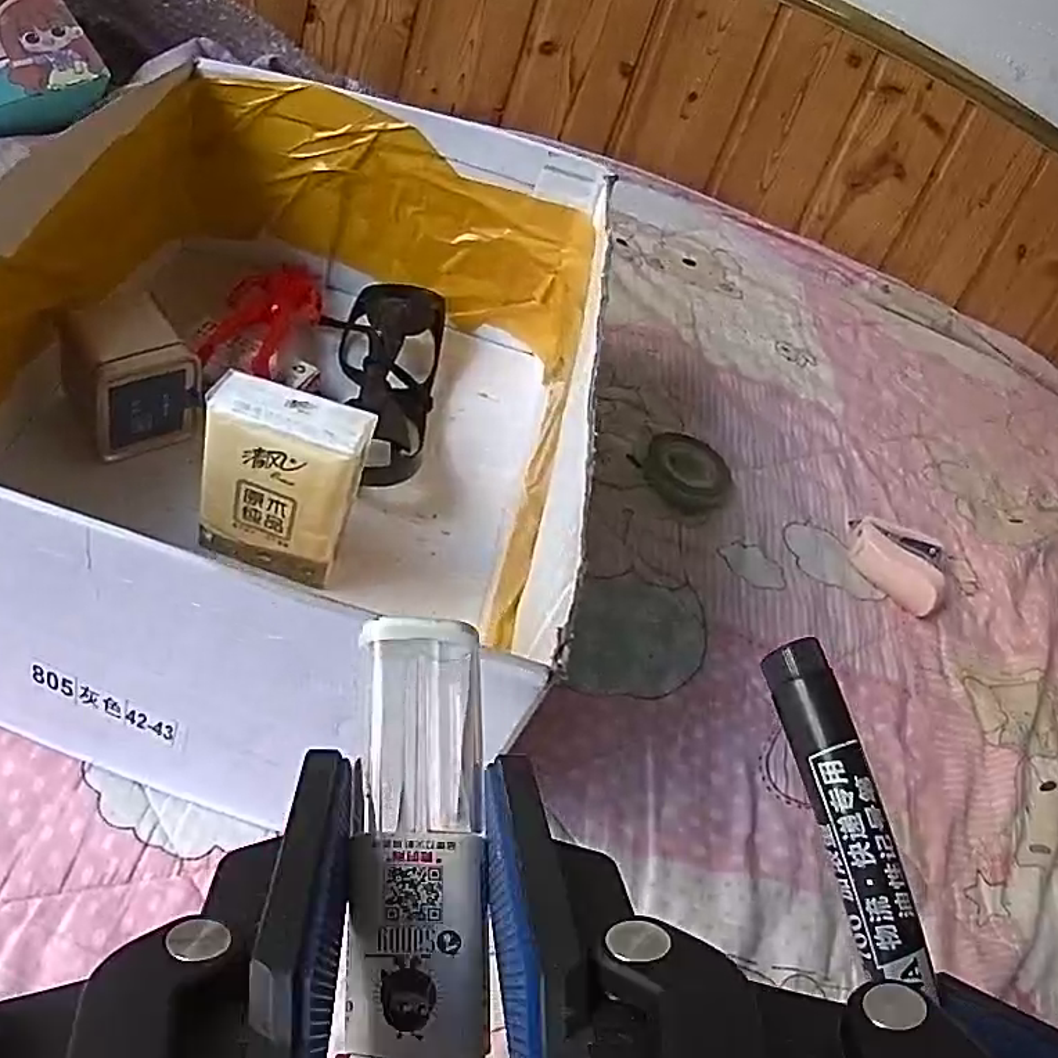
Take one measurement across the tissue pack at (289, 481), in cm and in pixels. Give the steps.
Real size ≈ 5.6 cm
Endpoints: (201, 452), (353, 503)
Size in pixels = √((353 - 201)² + (503 - 452)²) = 160 px
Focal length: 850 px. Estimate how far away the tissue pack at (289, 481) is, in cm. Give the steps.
Depth = focal length × real size / size in pixels = 850 × 5.6 / 160 = 29.8 cm
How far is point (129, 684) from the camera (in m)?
0.220
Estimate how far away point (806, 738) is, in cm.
15.1
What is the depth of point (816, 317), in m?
0.597
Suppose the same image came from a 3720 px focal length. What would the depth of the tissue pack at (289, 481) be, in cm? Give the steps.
Depth = focal length × real size / size in pixels = 3720 × 5.6 / 160 = 130.2 cm
